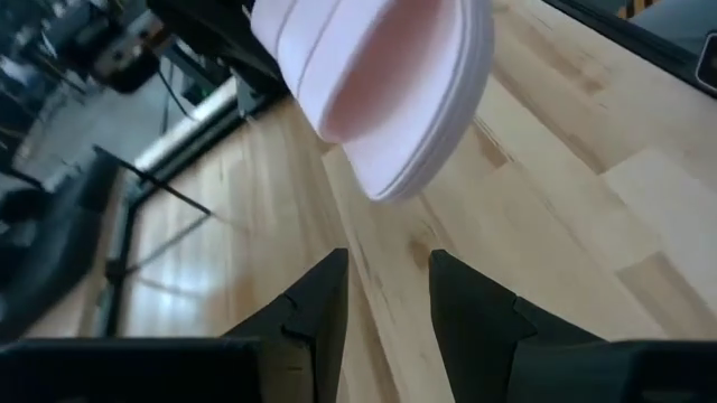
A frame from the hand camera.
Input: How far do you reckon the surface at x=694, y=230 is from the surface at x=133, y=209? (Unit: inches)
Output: 33.4 in or so.
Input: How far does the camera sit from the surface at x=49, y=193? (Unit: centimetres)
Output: It's 44.8 cm away.
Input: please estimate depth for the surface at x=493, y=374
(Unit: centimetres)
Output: About 6.4 cm from the camera.
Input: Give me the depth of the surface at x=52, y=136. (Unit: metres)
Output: It's roughly 5.298 m from the lens.
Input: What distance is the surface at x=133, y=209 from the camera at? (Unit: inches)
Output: Estimated at 29.0 in.
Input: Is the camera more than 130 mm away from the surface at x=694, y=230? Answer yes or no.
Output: Yes.
